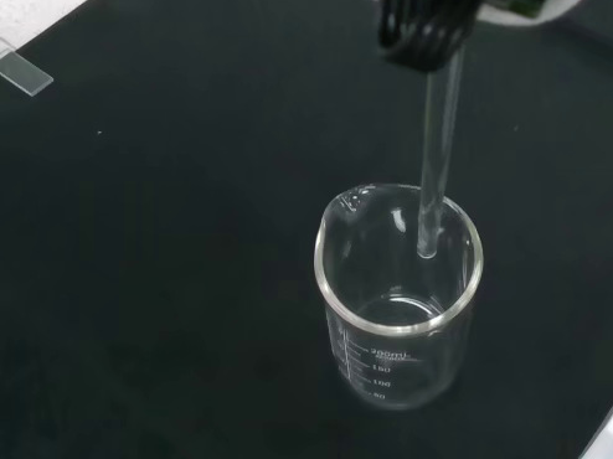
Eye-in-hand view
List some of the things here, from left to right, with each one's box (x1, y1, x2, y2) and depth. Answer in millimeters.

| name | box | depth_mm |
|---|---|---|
| clear plastic strip | [0, 40, 53, 97] | 495 |
| glass beaker | [315, 185, 483, 409] | 384 |

